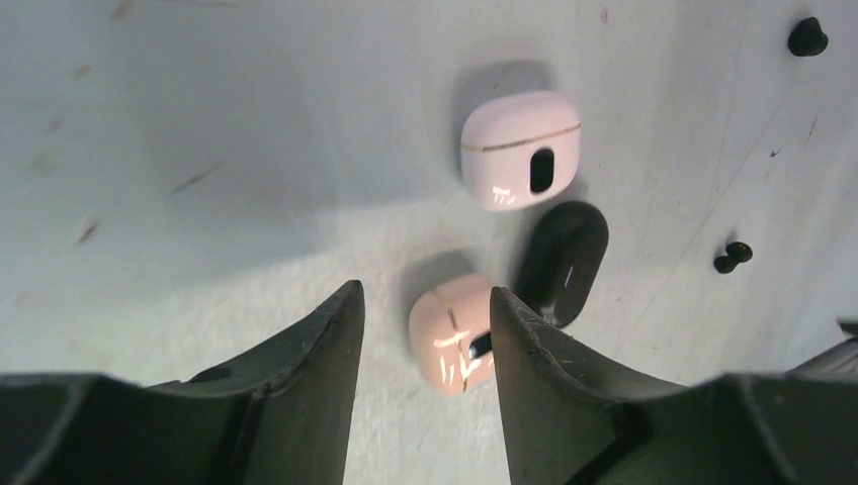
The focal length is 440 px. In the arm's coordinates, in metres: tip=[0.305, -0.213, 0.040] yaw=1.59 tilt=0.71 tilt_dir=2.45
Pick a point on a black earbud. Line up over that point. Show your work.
Black earbud: pixel (740, 253)
Where the gripper would land: (383, 259)
Gap right in the image: about 0.267 m
Gap up in the image: about -0.048 m
Image right, in the arm's axes = (cos(yaw), sin(yaw)) = (cos(1.59), sin(1.59)) = (-0.019, 1.000)
Image up, in the arm's axes = (-sin(yaw), cos(yaw)) = (-1.000, -0.019)
Move = gap right * image right + gap up * image up = 0.267 * (-0.019, 1.000) + (-0.048) * (-1.000, -0.019) = (0.043, 0.268) m
New position = tip + move = (0.305, -0.213) + (0.043, 0.268) = (0.348, 0.055) m
Length of the move = sqrt(0.043^2 + 0.268^2) = 0.271 m
Already lined up (within 0.02 m)? 0.271 >= 0.02, so no
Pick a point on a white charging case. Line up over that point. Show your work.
White charging case: pixel (522, 128)
Where the gripper would land: (383, 259)
Gap right in the image: about 0.047 m
Gap up in the image: about 0.052 m
Image right, in the arm's axes = (cos(yaw), sin(yaw)) = (cos(1.59), sin(1.59)) = (-0.019, 1.000)
Image up, in the arm's axes = (-sin(yaw), cos(yaw)) = (-1.000, -0.019)
Move = gap right * image right + gap up * image up = 0.047 * (-0.019, 1.000) + 0.052 * (-1.000, -0.019) = (-0.053, 0.046) m
New position = tip + move = (0.305, -0.213) + (-0.053, 0.046) = (0.252, -0.167) m
Length of the move = sqrt((-0.053)^2 + 0.046^2) = 0.070 m
Already lined up (within 0.02 m)? 0.070 >= 0.02, so no
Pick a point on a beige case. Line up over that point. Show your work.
Beige case: pixel (448, 320)
Where the gripper would land: (383, 259)
Gap right in the image: about 0.019 m
Gap up in the image: about -0.023 m
Image right, in the arm's axes = (cos(yaw), sin(yaw)) = (cos(1.59), sin(1.59)) = (-0.019, 1.000)
Image up, in the arm's axes = (-sin(yaw), cos(yaw)) = (-1.000, -0.019)
Move = gap right * image right + gap up * image up = 0.019 * (-0.019, 1.000) + (-0.023) * (-1.000, -0.019) = (0.023, 0.019) m
New position = tip + move = (0.305, -0.213) + (0.023, 0.019) = (0.328, -0.194) m
Length of the move = sqrt(0.023^2 + 0.019^2) = 0.030 m
Already lined up (within 0.02 m)? 0.030 >= 0.02, so no
